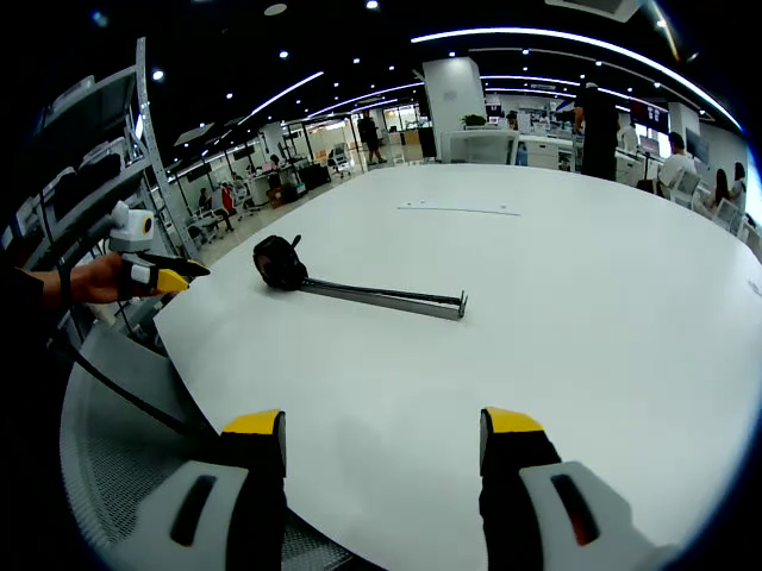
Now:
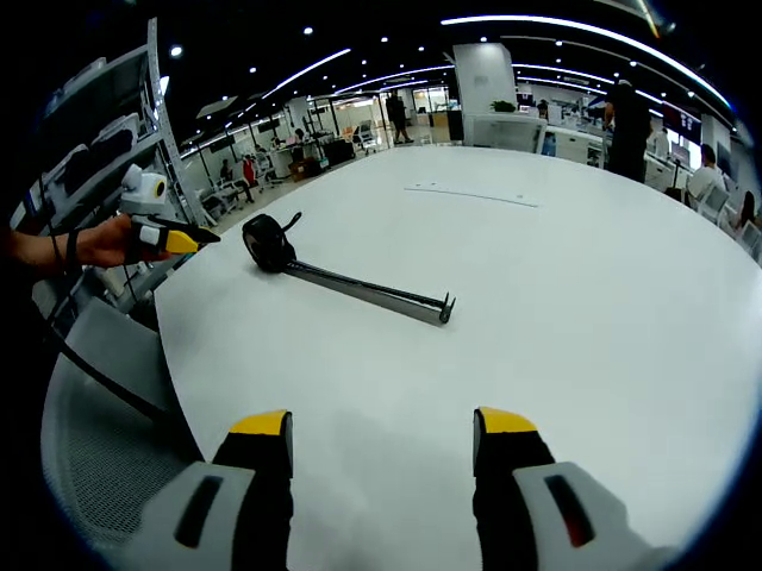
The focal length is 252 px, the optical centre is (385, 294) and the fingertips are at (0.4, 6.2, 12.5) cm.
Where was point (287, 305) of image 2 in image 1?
[300, 319]
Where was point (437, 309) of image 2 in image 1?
[455, 307]
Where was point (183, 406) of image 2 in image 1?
[208, 425]
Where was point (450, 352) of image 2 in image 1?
[464, 350]
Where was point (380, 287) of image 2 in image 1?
[396, 292]
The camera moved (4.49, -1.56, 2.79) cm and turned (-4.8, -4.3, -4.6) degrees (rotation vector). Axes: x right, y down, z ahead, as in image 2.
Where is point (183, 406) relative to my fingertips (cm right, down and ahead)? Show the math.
Match in image 1: (208, 425)
Lens distortion: too large to triangulate
Depth ≈ 19.9 cm
Right of the camera ≈ -23.2 cm
Down from the camera ≈ 12.9 cm
Offset = (right, down, depth) − fingertips = (-23.2, 12.9, 19.9) − (0.4, 6.2, 12.5) = (-23.6, 6.7, 7.4) cm
Is that point where the fingertips would close? no
